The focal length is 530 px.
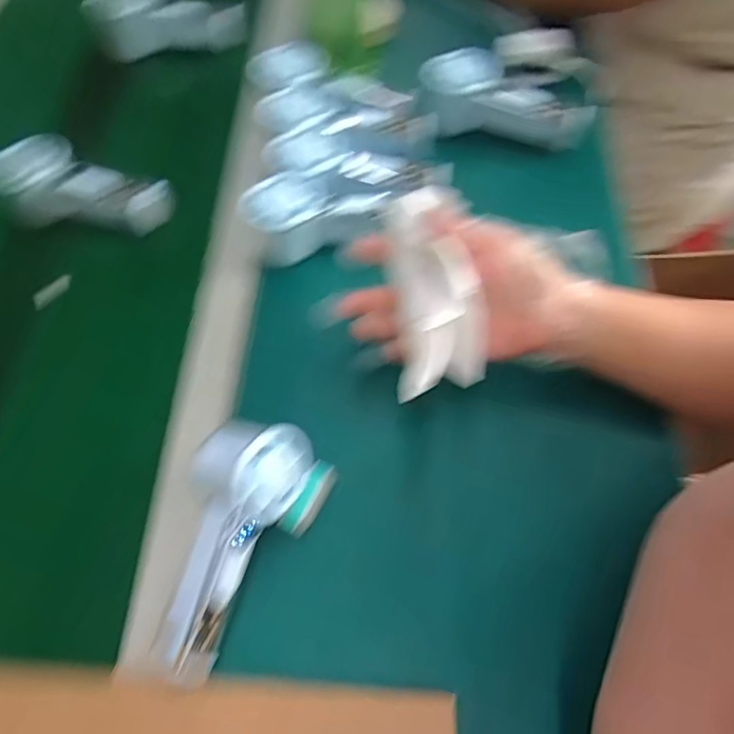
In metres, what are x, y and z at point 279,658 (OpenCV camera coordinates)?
(-0.060, 0.199, 0.360)

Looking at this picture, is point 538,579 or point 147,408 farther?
point 147,408

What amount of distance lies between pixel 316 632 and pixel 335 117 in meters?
0.442

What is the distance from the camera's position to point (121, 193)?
1.637 feet

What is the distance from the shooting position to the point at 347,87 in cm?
52.2

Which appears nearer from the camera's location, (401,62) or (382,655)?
(382,655)

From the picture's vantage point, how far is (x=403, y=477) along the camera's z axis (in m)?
0.410

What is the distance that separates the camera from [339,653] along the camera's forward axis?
1.215ft

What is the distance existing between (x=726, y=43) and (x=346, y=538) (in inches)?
27.43

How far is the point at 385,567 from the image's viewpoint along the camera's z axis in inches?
15.67

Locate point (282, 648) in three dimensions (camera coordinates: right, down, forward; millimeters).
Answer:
(-58, 194, 364)

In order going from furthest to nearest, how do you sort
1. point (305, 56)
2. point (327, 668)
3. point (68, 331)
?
point (68, 331) > point (305, 56) > point (327, 668)

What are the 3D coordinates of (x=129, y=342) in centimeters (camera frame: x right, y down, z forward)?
(-27.5, -2.8, 61.0)

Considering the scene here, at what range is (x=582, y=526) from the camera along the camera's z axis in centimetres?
38.2

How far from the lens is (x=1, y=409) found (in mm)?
565

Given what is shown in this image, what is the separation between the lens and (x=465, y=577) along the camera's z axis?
0.393 metres

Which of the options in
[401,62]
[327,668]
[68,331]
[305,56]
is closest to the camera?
[327,668]

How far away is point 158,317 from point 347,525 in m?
0.355

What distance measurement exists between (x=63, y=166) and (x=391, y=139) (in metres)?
0.313

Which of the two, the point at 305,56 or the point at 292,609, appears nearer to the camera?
the point at 292,609

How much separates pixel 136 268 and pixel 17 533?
0.305m

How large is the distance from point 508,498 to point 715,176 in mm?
670

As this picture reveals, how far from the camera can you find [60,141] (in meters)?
0.507
